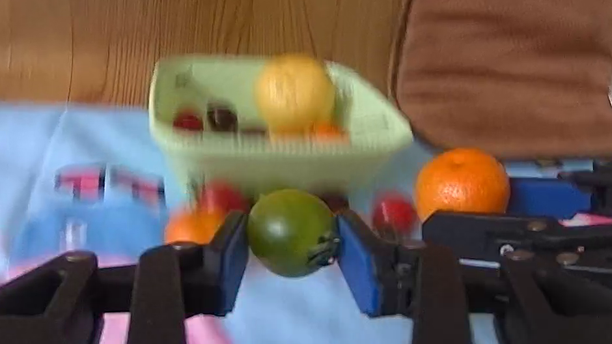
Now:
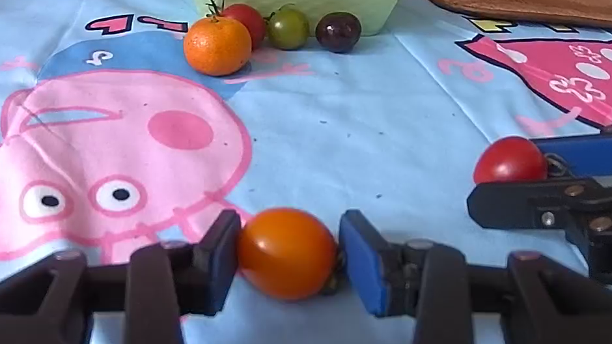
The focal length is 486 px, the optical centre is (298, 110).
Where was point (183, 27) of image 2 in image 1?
[160, 189]
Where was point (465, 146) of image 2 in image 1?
out of view
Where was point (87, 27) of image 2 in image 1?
[57, 178]
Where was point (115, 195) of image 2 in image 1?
out of view
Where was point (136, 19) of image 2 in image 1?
[109, 172]
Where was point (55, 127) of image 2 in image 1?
hidden
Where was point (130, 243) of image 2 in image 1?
out of view
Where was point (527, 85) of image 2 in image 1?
hidden
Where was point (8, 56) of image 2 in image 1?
out of view
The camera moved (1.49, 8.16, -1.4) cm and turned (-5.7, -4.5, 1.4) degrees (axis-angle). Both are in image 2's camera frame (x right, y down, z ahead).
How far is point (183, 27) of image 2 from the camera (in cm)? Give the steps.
Match in image 1: (160, 189)
Lens distortion: too large to triangulate
Estimated depth: about 33.3 cm
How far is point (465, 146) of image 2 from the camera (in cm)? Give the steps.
Match in image 1: out of view, so can't triangulate
Estimated depth: about 22.8 cm
